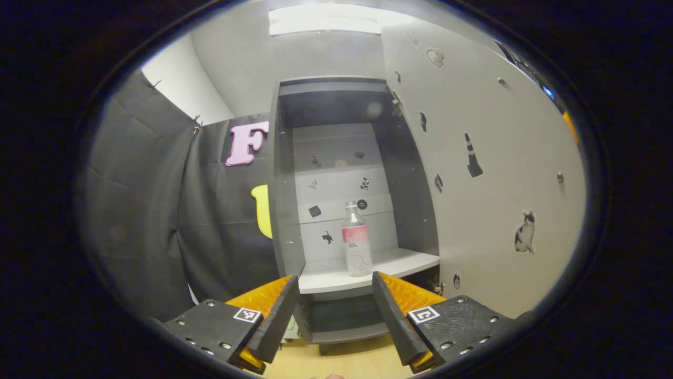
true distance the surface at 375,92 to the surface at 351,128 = 28 cm
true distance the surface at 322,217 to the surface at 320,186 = 14 cm
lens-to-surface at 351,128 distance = 74 cm
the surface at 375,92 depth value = 47 cm
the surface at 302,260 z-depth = 49 cm
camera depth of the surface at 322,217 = 62 cm
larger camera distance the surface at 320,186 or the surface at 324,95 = The surface at 320,186
